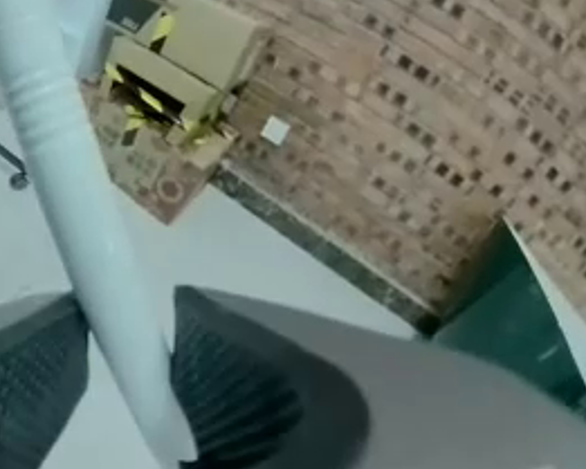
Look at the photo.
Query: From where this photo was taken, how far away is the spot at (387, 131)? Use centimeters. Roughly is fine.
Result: 132 centimeters.
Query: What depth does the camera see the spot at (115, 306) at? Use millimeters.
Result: 99 millimeters.
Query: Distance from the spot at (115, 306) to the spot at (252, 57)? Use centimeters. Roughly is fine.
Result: 115 centimeters.
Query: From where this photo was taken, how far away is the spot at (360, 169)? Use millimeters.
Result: 1418 millimeters.
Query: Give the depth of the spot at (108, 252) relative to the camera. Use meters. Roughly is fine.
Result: 0.09 meters.
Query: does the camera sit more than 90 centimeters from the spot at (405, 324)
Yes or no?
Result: Yes.
